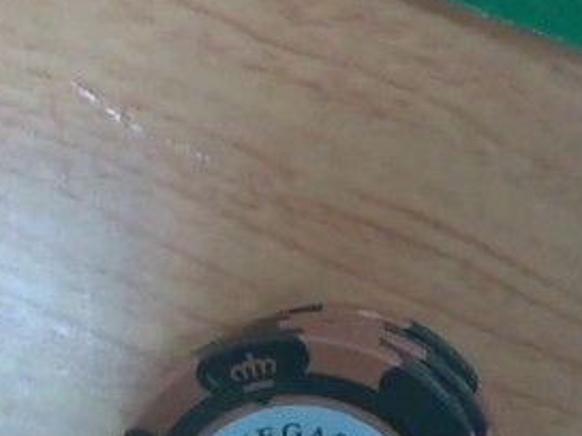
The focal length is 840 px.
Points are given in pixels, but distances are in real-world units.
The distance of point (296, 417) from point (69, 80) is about 2 inches.
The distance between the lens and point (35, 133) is 4 inches.
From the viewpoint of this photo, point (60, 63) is 4 inches away.
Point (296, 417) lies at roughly 3 inches from the camera.
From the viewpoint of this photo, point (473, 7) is 4 inches away.
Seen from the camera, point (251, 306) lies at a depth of 4 inches.
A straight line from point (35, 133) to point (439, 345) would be 2 inches long.
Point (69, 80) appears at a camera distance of 4 inches.
